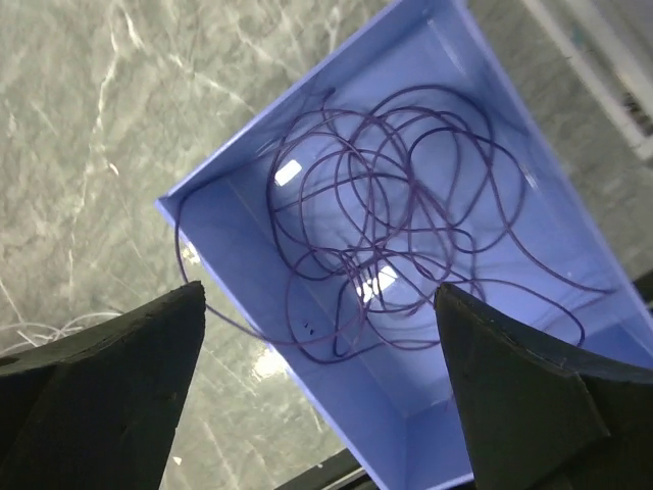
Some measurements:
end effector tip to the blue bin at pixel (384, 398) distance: 17.4 centimetres.
